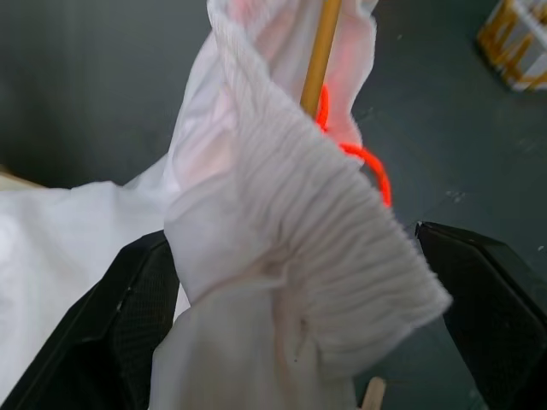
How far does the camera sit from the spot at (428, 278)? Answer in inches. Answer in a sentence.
From the viewpoint of this photo, the spot at (428, 278) is 3.0 inches away.
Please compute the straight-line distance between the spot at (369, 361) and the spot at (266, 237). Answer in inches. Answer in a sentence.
Taking depth into account, the spot at (369, 361) and the spot at (266, 237) are 1.3 inches apart.
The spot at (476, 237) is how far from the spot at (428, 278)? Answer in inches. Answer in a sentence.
Going straight from the spot at (428, 278) to the spot at (476, 237) covers 0.6 inches.
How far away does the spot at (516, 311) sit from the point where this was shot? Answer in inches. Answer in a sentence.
The depth of the spot at (516, 311) is 2.5 inches.
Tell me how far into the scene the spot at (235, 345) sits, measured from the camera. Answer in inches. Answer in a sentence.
The spot at (235, 345) sits 2.7 inches from the camera.
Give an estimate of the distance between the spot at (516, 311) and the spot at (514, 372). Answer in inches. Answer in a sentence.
Taking depth into account, the spot at (516, 311) and the spot at (514, 372) are 0.4 inches apart.
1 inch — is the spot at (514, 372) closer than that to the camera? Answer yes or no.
no
